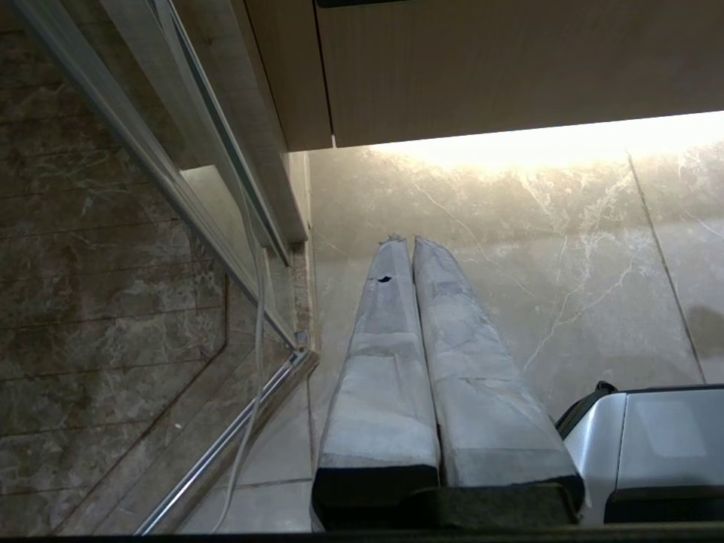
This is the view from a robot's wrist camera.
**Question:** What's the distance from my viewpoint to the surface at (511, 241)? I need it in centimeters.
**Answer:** The surface at (511, 241) is at a depth of 80.6 centimeters.

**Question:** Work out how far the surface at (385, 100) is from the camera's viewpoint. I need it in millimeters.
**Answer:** Along the camera's viewing axis, the surface at (385, 100) is 556 millimeters out.

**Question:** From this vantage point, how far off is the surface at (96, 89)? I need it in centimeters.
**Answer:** Relative to the camera, the surface at (96, 89) sits at a depth of 21.3 centimeters.

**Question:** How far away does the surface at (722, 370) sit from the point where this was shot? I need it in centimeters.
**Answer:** From where the picture was taken, the surface at (722, 370) is about 71.9 centimeters away.

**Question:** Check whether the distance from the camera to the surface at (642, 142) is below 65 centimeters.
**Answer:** No

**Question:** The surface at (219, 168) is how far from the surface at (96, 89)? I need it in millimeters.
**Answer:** The vector from the surface at (96, 89) to the surface at (219, 168) has a length of 213 millimeters.

